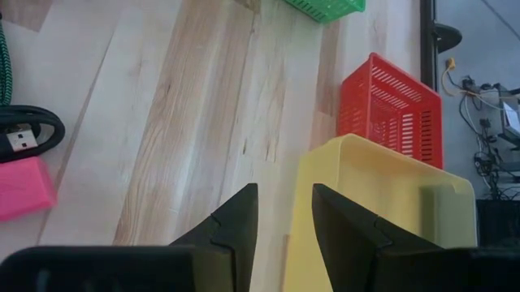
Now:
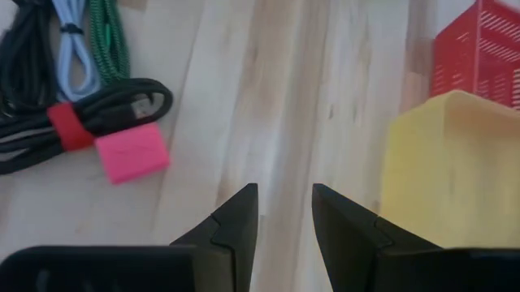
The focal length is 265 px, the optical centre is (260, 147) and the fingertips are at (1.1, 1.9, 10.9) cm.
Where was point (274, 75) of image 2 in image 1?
[187, 109]
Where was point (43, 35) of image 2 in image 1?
out of view
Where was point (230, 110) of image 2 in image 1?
[136, 143]
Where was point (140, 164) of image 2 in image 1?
[8, 206]
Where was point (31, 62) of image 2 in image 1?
out of view
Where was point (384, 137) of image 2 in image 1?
[295, 173]
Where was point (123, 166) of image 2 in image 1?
out of view
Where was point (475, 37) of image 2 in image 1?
[368, 88]
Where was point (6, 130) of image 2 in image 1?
out of view
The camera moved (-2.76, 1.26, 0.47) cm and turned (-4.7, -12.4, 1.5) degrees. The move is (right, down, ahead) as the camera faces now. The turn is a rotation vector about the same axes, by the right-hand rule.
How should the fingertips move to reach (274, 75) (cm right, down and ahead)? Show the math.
In image 1: (187, 109)
Lens distortion: small
Corrected for the turn = (187, 109) rotated by (4.7, 12.4, -1.5) degrees = (244, 89)
Parallax in x = 244 − 274 = -30 px
Pixels from centre = 244 − 260 = -16 px
Depth = (focal length × move right − pixels from centre × move ahead) ÷ parallax = (265 × (-2.76) − (-16) × 0.47) ÷ (-30) = (-731.4 − (-7.52)) ÷ (-30) = -723.88 ÷ (-30) = 24.1 cm
Right of the camera ≈ 1.2 cm
Down from the camera ≈ -6.7 cm
From the fingertips = (right, down, depth) − fingertips = (1.2, -6.7, 24.1) − (1.1, 1.9, 10.9) = (0.1, -8.6, 13.2) cm
Is that point where the fingertips would close? no
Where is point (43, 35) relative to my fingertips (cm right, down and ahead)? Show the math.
In image 1: out of view, so can't triangulate
Depth ≈ 17.8 cm
Right of the camera ≈ -14.8 cm
Down from the camera ≈ -7.7 cm
From the fingertips = (right, down, depth) − fingertips = (-14.8, -7.7, 17.8) − (1.1, 1.9, 10.9) = (-15.9, -9.6, 6.9) cm
Is that point where the fingertips would close? no
